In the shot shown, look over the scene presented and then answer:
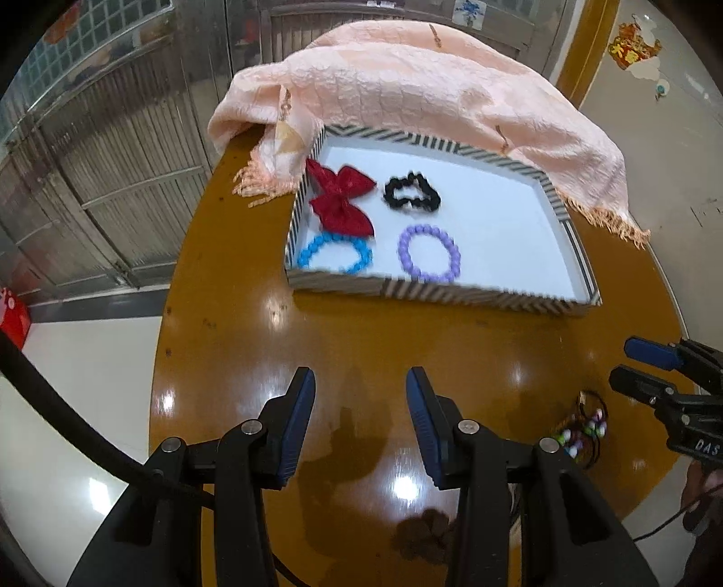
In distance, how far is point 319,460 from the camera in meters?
0.18

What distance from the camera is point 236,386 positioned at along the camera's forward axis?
0.20 metres

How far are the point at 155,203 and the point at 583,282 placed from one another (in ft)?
3.70

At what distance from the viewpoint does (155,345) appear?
977mm

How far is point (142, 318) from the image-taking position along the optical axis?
3.350 ft

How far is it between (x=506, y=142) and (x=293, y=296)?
42.0 cm

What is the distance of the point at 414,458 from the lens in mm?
182

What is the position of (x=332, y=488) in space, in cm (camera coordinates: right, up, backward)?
(-2.1, -13.4, -16.8)

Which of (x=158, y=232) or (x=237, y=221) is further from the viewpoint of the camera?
(x=158, y=232)

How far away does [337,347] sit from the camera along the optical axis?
219 millimetres

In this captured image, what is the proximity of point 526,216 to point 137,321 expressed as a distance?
149.3 centimetres

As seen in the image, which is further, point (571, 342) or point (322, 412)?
point (571, 342)

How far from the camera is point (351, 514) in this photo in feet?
0.52

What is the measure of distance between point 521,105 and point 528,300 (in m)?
0.35

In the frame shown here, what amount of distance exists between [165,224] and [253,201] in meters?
0.82

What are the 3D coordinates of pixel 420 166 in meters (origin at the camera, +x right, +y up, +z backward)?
(0.077, 0.180, -0.328)

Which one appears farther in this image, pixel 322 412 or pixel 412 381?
pixel 322 412

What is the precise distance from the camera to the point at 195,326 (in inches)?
8.45

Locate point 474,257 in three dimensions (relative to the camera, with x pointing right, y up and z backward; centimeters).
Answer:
(11.7, 4.8, -27.0)

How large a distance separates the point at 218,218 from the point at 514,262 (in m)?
0.34

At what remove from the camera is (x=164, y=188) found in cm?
67.2

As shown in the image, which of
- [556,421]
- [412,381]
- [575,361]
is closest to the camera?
[412,381]

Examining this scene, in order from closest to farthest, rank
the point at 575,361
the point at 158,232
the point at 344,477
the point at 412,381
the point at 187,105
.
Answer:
the point at 412,381 → the point at 344,477 → the point at 575,361 → the point at 187,105 → the point at 158,232
